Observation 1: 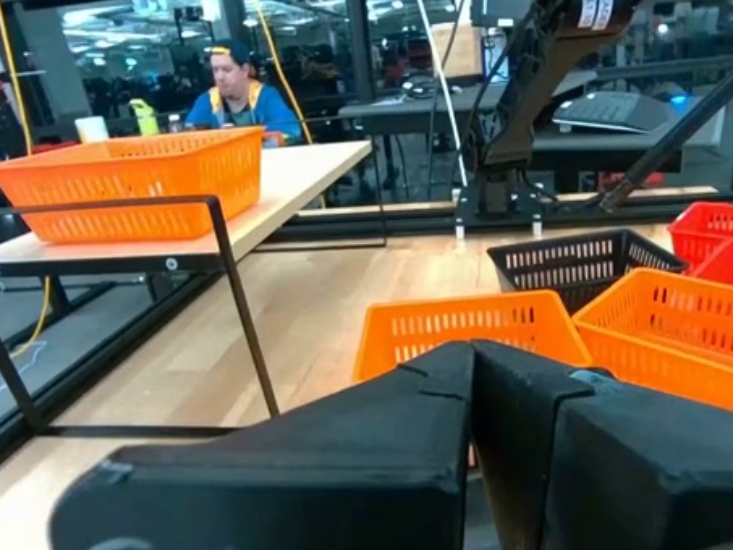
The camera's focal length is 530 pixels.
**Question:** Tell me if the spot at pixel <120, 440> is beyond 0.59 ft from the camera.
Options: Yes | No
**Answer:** Yes

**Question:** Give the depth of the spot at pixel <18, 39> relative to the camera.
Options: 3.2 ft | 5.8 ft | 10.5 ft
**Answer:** 10.5 ft

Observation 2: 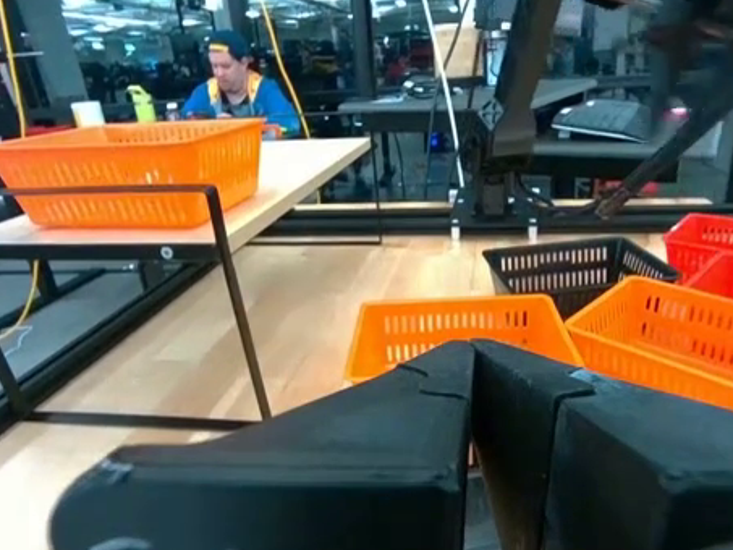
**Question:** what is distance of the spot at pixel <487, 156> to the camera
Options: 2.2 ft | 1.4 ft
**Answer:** 2.2 ft

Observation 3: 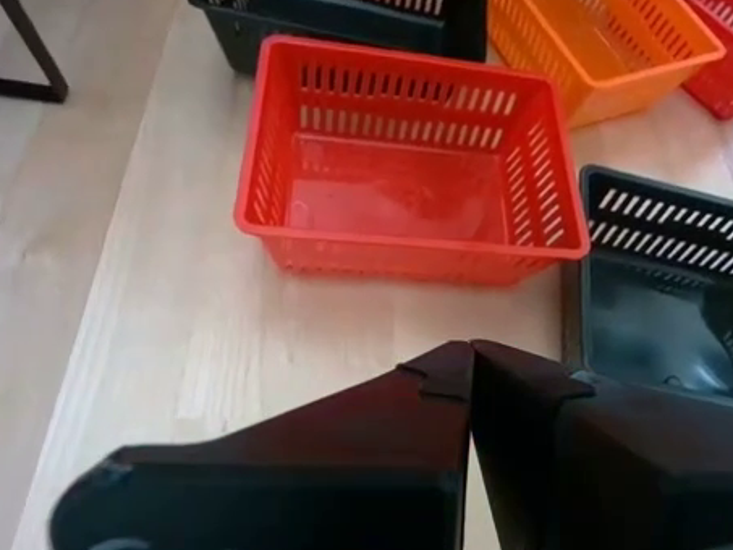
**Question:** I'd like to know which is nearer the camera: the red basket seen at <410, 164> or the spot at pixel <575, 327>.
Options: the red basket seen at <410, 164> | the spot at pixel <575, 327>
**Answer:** the spot at pixel <575, 327>

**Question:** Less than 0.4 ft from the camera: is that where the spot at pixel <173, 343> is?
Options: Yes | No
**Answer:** No

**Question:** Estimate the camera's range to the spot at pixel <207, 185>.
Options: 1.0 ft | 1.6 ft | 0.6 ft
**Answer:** 1.0 ft

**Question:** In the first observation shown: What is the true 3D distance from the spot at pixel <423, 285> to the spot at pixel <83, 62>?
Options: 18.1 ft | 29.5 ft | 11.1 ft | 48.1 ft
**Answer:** 11.1 ft

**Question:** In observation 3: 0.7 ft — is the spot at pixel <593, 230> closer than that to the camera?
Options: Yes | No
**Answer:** No

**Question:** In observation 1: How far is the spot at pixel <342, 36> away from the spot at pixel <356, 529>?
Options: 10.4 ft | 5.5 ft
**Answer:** 10.4 ft

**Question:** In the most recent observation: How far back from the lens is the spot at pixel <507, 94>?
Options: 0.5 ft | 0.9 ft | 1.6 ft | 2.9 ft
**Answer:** 0.9 ft

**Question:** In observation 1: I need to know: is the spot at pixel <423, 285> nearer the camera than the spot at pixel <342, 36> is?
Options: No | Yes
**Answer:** Yes

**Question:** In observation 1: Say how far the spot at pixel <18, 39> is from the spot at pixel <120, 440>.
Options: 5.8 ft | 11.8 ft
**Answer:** 11.8 ft

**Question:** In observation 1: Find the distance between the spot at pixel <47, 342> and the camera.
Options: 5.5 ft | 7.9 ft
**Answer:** 7.9 ft

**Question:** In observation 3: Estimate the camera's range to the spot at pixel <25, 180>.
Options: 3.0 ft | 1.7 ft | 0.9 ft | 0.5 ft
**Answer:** 0.9 ft

